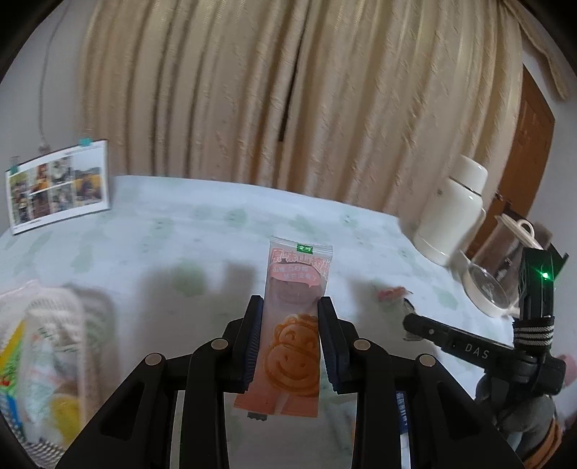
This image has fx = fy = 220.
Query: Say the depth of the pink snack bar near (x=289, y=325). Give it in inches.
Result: 4.4 in
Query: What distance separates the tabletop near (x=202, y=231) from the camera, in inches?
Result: 13.6 in
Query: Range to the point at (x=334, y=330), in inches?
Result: 3.5 in
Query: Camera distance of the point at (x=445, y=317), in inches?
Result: 11.3 in
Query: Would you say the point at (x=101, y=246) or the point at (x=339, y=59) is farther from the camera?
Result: the point at (x=339, y=59)
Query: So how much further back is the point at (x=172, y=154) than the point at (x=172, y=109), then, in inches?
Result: 4.1 in
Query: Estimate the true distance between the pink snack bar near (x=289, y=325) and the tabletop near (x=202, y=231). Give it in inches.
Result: 11.0 in
